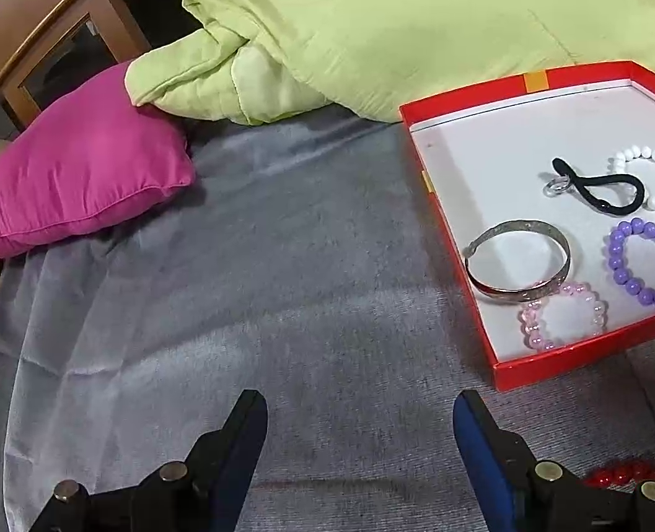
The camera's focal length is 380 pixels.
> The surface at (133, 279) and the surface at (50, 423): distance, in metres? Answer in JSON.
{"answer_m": 0.19}
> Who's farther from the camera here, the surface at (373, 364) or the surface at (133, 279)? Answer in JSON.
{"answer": "surface at (133, 279)"}
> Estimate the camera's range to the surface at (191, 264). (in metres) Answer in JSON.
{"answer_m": 0.35}
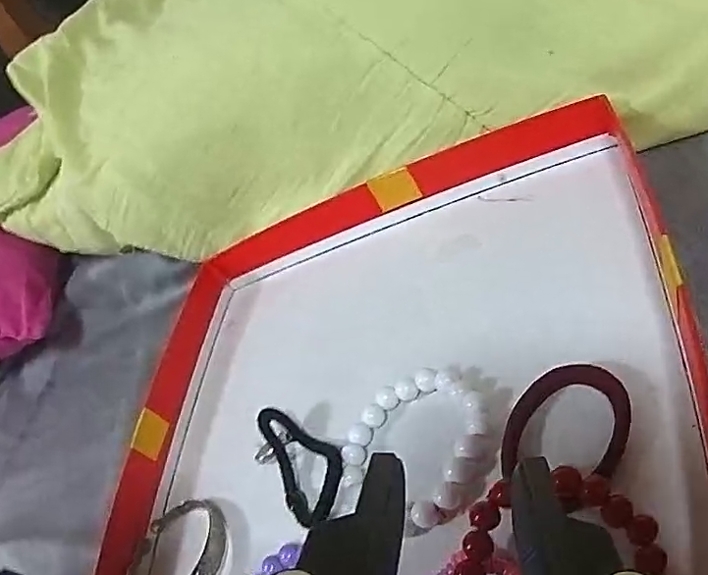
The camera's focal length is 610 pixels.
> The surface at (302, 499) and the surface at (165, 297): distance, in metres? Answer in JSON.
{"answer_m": 0.31}
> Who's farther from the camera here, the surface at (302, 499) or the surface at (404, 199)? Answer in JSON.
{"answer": "surface at (404, 199)"}
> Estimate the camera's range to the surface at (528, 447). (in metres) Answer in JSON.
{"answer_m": 0.19}
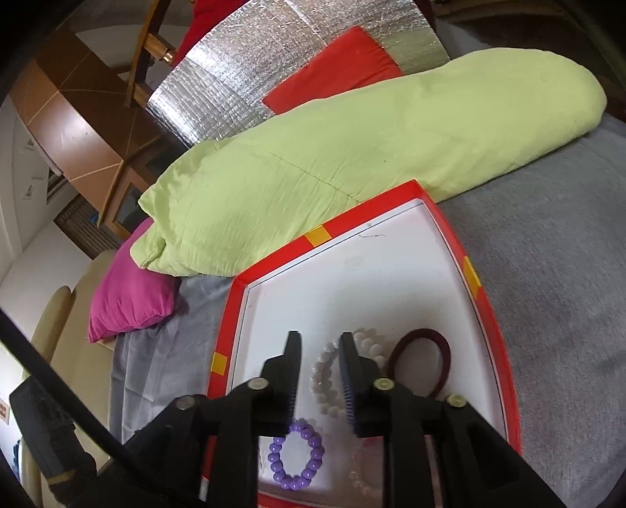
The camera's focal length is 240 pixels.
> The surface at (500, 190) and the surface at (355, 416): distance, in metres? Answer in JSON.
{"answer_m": 0.24}
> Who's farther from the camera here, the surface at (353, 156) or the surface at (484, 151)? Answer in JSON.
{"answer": "surface at (353, 156)"}
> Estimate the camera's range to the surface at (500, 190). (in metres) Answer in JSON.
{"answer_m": 0.17}
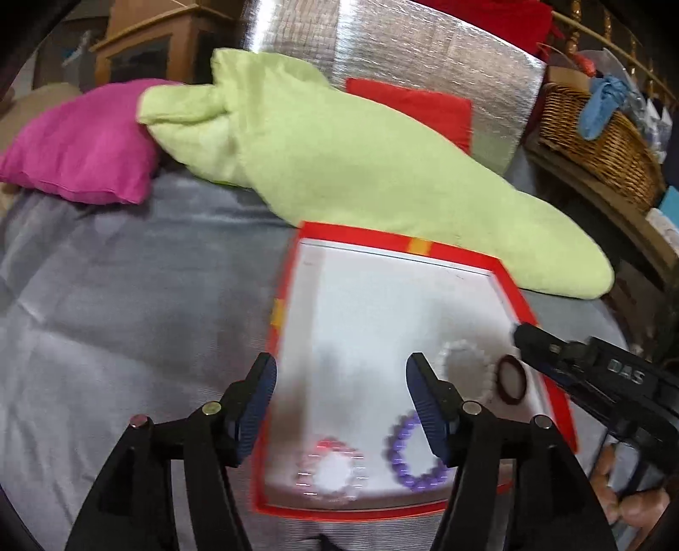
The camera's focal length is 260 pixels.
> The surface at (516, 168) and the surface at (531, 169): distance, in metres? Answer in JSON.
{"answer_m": 0.07}
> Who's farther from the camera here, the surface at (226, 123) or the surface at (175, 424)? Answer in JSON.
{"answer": "surface at (226, 123)"}
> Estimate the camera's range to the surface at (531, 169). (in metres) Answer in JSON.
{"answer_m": 0.74}
